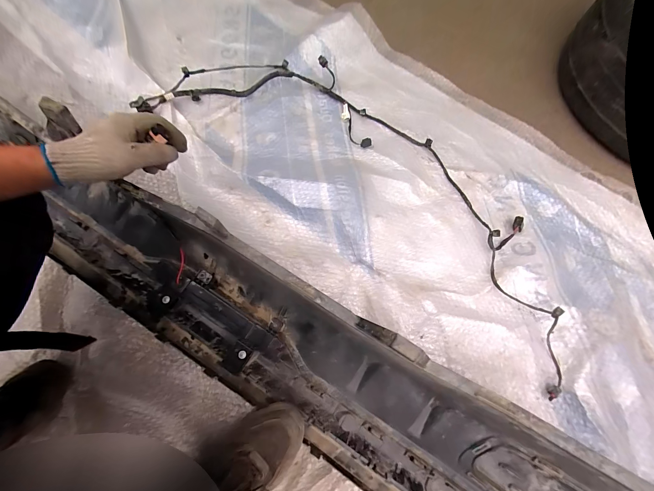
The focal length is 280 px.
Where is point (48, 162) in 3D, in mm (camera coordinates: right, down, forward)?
(-318, -94, 314)

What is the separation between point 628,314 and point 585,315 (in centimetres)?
10.4

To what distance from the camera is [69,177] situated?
0.33 m

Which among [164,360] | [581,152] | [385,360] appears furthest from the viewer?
[581,152]

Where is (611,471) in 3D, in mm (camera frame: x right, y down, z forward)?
(298, 236, 288)

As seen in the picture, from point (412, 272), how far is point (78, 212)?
0.73m

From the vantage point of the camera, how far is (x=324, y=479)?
45.7 centimetres

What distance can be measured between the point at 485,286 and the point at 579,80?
604 mm

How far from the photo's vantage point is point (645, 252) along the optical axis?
62.6 cm

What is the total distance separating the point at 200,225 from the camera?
373 mm

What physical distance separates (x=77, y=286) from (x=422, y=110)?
88.6 centimetres

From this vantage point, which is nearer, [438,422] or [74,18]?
[438,422]

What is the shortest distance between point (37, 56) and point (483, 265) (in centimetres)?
128.0

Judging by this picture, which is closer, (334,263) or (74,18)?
(334,263)

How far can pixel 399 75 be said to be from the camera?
738 mm

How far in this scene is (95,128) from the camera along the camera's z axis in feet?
1.08

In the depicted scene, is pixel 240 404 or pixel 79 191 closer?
pixel 240 404

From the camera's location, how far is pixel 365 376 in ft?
1.62

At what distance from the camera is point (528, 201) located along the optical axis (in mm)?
650

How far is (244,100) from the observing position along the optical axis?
71.4 cm

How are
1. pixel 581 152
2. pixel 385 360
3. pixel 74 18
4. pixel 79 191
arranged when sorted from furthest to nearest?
pixel 74 18, pixel 581 152, pixel 79 191, pixel 385 360

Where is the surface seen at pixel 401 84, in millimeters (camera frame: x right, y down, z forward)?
(196, -427, 730)

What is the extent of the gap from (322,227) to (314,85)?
39.9 centimetres
